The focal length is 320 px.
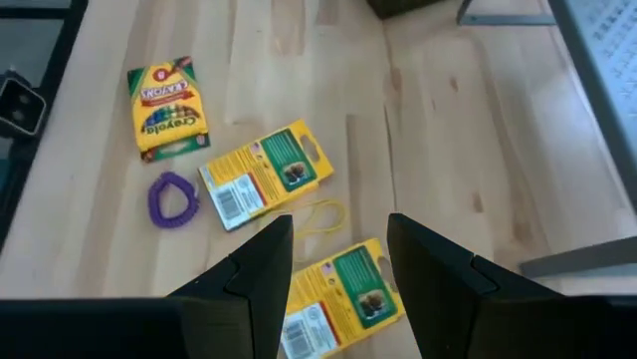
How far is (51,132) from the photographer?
33.5 centimetres

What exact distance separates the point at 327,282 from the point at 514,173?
0.728 ft

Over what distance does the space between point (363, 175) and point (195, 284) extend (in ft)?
0.902

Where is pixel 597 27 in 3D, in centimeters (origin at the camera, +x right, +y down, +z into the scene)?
(19.8, -10.6, 22.6)

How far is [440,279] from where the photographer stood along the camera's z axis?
7.3cm

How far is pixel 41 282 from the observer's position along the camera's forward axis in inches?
11.06

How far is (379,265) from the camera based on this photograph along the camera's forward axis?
0.289 metres

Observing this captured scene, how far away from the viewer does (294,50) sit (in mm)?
384

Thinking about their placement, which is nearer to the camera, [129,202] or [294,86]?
[129,202]

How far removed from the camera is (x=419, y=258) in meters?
0.083

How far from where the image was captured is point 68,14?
1.296 ft

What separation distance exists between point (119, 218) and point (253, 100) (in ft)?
0.583

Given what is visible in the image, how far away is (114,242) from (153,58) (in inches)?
8.40

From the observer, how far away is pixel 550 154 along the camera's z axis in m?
0.340

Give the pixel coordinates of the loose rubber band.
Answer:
[318, 215]

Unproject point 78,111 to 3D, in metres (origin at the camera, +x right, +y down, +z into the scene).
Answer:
(-0.257, -0.072, 0.346)

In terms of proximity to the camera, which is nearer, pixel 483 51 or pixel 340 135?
pixel 340 135
